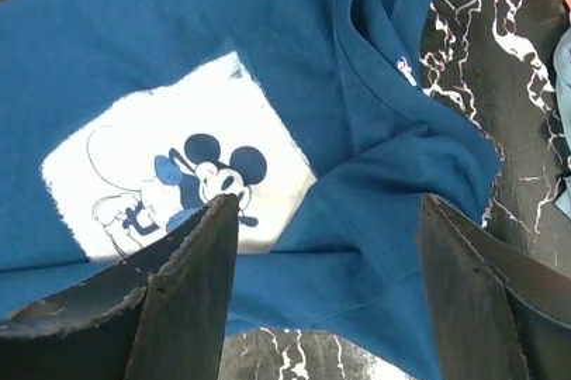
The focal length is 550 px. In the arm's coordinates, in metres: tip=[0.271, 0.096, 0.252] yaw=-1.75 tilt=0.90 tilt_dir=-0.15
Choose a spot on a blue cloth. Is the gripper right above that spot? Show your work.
Blue cloth: pixel (52, 124)
Where the gripper would land: (343, 175)
Offset right in the image ≈ -0.207 m
Offset up in the image ≈ 0.037 m
Image right, in the arm's axes = (cos(yaw), sin(yaw)) = (cos(-1.75), sin(-1.75)) = (-0.178, -0.984)
Image up, in the arm's axes = (-sin(yaw), cos(yaw)) = (0.984, -0.178)
Move = offset right · image right + offset up · image up = -0.207 · (-0.178, -0.984) + 0.037 · (0.984, -0.178) = (0.073, 0.197) m
Target = tip + move = (0.271, 0.096) + (0.073, 0.197) = (0.344, 0.293) m
Distance to move = √(0.073² + 0.197²) = 0.210 m
Lined up (within 0.02 m)? 0.210 ≥ 0.02, so no
